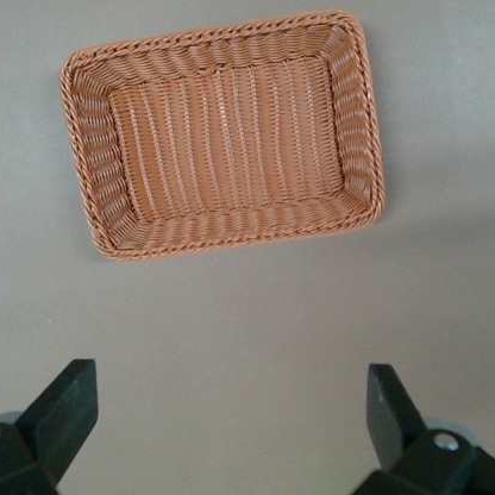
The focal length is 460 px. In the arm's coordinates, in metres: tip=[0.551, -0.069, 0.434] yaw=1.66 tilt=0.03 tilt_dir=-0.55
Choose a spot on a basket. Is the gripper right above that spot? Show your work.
Basket: at (223, 137)
Spot straight below the gripper: (259, 231)
Offset right in the picture ≈ -0.043 m
Offset up in the picture ≈ 0.113 m
Picture right, in the arm's axes = (cos(yaw), sin(yaw)) = (cos(1.66), sin(1.66)) = (-0.089, 0.996)
Picture up, in the arm's axes = (-sin(yaw), cos(yaw)) = (-0.996, -0.089)
Move = offset right × picture right + offset up × picture up = -0.043 × (-0.089, 0.996) + 0.113 × (-0.996, -0.089) = (-0.109, -0.053) m
New position = tip + move = (0.551, -0.069) + (-0.109, -0.053) = (0.442, -0.122) m
Length of the move = √((-0.109)² + (-0.053)²) = 0.121 m
Lined up (within 0.02 m)? 0.121 ≥ 0.02, so no
